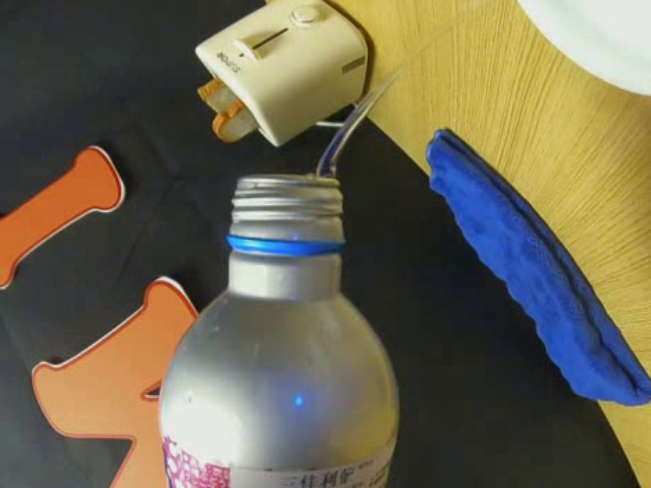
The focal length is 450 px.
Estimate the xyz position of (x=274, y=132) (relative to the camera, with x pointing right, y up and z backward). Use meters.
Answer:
(-0.059, 0.159, -0.535)

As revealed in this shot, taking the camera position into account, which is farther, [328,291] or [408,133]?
[408,133]

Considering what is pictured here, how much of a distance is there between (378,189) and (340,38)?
0.818 feet

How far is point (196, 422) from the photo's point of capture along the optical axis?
0.273ft

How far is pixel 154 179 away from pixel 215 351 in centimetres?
58.7

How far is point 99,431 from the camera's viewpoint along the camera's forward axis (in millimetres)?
500

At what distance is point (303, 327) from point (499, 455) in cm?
48.1

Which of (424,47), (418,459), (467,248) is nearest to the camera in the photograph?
(424,47)

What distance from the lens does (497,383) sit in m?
0.48

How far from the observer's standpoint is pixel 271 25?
427mm

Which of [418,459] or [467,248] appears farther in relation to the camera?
[467,248]

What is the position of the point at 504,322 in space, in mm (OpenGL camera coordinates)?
(224, -100, -511)

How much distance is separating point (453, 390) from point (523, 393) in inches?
3.61

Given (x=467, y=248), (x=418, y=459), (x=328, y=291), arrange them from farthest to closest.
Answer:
(x=467, y=248), (x=418, y=459), (x=328, y=291)

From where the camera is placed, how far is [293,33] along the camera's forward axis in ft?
1.40

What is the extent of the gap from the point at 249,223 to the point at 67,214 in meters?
0.63

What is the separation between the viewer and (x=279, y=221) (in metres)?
0.09

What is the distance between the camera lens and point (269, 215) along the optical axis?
3.70 inches

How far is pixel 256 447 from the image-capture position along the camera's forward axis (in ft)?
0.26

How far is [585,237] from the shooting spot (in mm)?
339

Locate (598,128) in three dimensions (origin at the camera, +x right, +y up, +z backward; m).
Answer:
(0.173, 0.092, -0.235)

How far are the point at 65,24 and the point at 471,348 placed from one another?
31.48 inches

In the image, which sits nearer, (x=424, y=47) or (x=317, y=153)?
(x=424, y=47)
